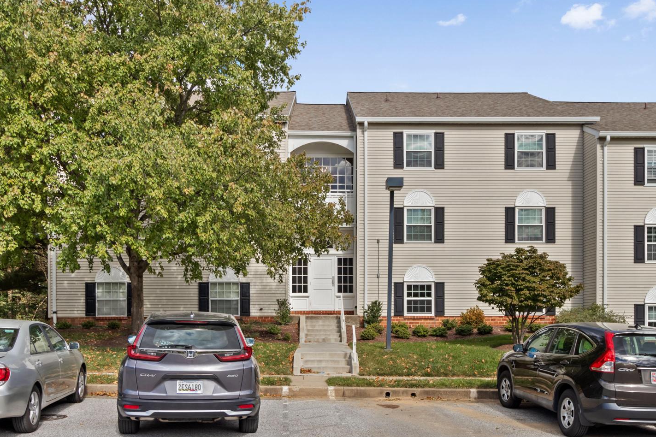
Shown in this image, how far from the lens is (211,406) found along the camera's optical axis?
8436 millimetres

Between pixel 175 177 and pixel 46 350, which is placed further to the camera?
pixel 175 177

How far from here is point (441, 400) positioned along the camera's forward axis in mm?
12910

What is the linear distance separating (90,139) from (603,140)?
60.3 feet

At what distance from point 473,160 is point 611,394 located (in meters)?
17.9

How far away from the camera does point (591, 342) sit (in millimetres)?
9375

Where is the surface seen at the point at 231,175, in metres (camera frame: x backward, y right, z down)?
(-17.13, -2.49, -1.11)

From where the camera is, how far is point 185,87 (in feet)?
66.0

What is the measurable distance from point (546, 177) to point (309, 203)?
10129mm

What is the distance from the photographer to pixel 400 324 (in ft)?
77.4

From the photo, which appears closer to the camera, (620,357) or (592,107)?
(620,357)

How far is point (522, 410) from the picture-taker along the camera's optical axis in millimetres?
11777

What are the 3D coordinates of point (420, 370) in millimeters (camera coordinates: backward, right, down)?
(-15344, 2181, 3576)

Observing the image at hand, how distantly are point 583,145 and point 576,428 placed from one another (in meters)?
19.0

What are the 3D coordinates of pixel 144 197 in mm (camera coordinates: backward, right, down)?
(-17335, -4792, -555)

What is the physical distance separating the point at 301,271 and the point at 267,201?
887 centimetres

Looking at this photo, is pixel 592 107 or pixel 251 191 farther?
pixel 592 107

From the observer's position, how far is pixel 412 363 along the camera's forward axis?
1605cm

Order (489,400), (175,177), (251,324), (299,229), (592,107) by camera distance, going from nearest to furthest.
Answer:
1. (489,400)
2. (175,177)
3. (299,229)
4. (251,324)
5. (592,107)

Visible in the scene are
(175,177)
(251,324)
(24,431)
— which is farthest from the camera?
(251,324)

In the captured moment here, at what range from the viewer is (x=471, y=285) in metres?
25.5

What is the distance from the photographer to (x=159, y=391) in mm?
8396

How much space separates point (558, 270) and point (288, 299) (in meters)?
10.6
